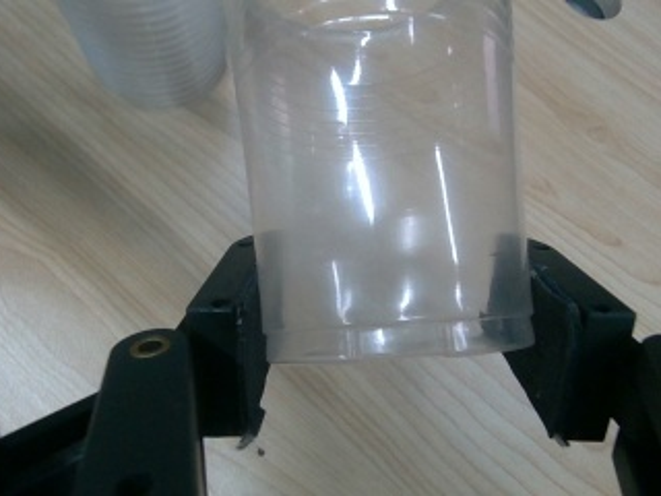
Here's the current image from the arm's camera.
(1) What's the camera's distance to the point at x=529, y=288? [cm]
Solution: 8.2 centimeters
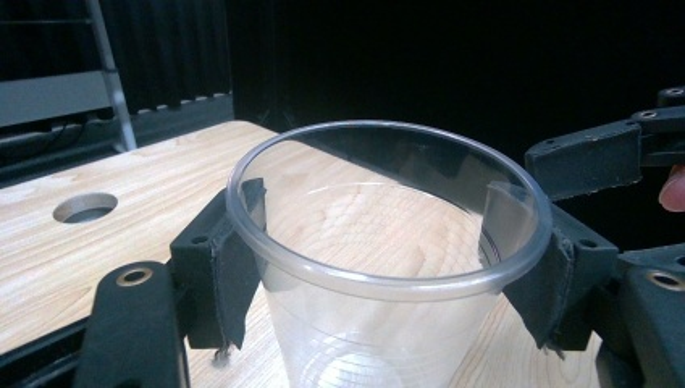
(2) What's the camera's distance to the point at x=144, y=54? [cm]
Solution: 199.6 centimeters
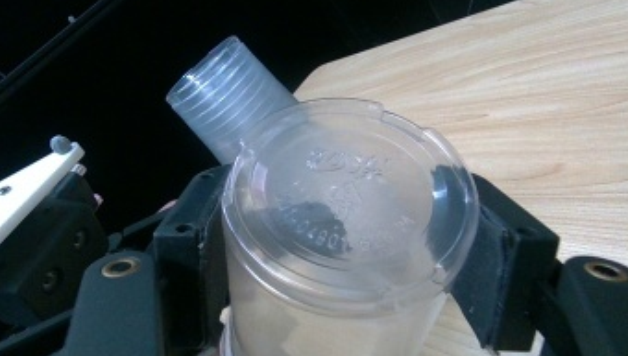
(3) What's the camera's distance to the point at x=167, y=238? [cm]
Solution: 7.6 centimeters
